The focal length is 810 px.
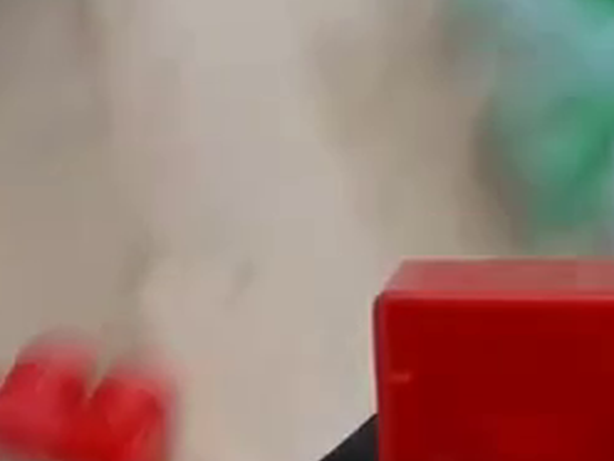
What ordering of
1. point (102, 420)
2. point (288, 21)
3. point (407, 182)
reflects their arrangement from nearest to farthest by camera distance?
point (102, 420)
point (407, 182)
point (288, 21)

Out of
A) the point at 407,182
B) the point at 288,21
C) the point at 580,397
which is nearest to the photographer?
the point at 580,397

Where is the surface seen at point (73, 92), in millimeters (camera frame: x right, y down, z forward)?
(-101, -60, 388)

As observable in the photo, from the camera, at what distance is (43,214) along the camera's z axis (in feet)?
1.170

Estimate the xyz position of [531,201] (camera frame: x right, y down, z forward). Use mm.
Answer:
(96, -13, 333)

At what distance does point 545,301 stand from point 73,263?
11.70 inches

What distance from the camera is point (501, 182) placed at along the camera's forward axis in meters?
0.340

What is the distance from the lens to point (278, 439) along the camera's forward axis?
29.6 cm

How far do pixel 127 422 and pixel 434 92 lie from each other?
0.194 meters

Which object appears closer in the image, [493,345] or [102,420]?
[493,345]

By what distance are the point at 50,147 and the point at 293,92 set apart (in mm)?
106

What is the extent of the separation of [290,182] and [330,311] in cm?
6.3

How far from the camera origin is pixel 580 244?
0.320 m

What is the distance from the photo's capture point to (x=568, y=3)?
0.360m

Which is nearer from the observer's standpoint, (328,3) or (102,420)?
(102,420)

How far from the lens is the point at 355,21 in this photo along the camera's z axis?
393 millimetres

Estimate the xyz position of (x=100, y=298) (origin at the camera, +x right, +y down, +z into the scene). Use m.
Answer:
(-0.079, 0.028, 0.334)

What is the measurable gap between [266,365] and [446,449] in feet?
0.800

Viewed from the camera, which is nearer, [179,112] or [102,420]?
[102,420]

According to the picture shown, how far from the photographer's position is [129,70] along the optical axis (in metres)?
0.391

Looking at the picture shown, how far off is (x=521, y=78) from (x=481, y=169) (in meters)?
0.052

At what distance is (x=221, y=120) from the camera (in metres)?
0.372

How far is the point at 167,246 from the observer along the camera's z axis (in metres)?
0.342
